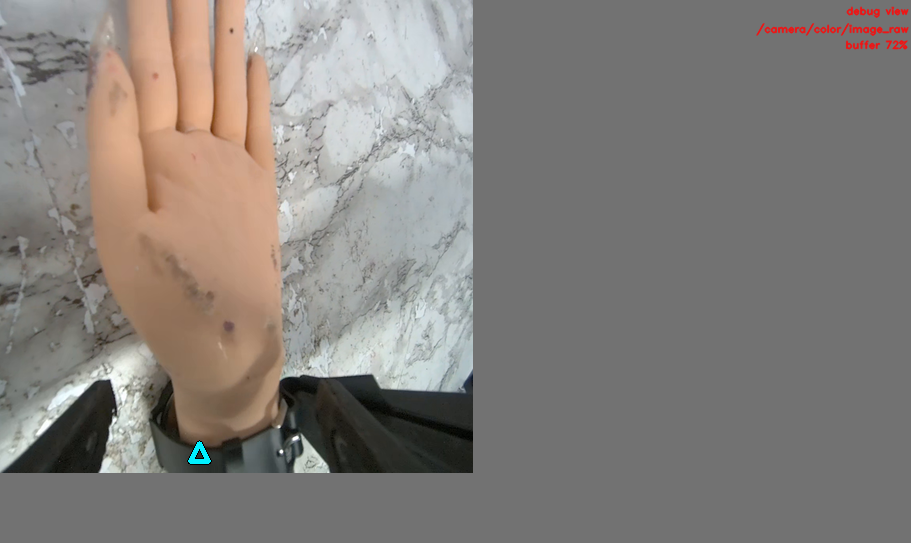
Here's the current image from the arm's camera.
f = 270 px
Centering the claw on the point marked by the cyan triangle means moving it 0.5 centimeters to the left and 2.3 centimeters down.
